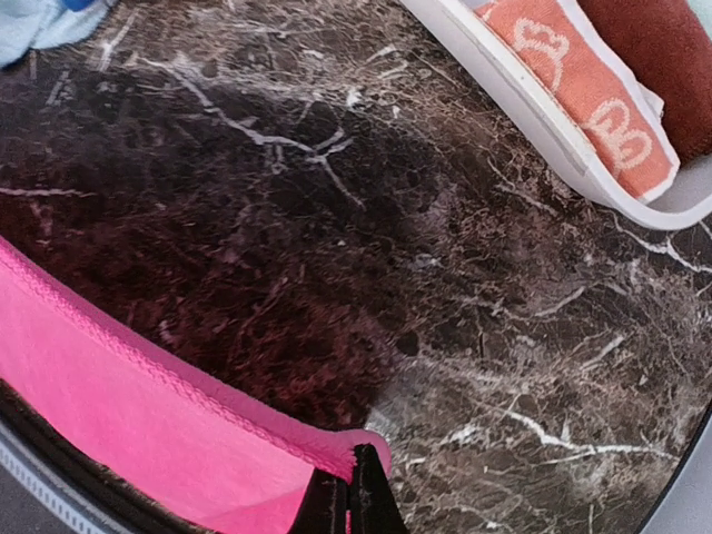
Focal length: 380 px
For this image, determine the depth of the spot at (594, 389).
0.230 metres.
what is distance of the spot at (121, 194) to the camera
0.263 metres.
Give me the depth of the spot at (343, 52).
0.242 metres.
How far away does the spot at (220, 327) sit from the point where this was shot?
0.257 metres.
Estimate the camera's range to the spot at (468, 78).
0.234 metres.
